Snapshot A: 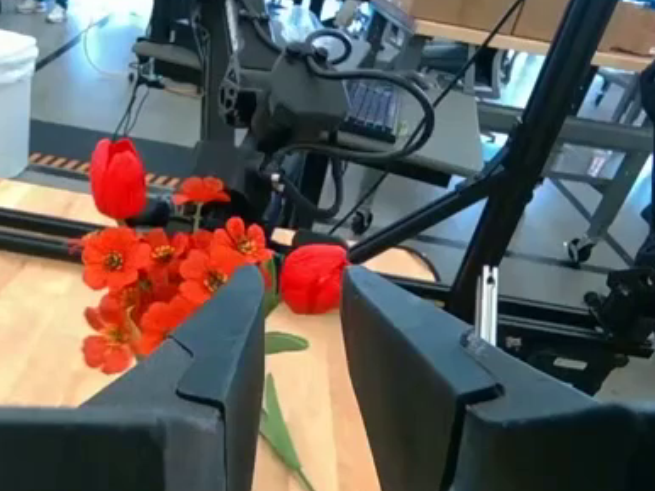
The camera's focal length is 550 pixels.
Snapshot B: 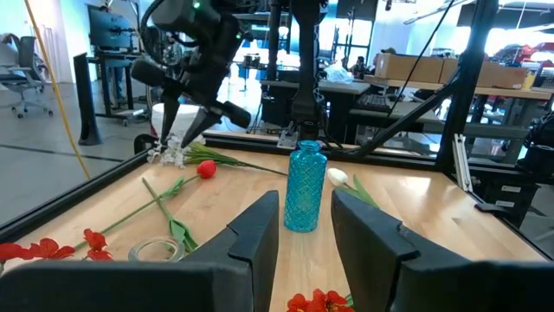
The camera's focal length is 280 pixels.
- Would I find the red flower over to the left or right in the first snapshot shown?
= left
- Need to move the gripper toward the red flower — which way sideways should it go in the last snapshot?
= left
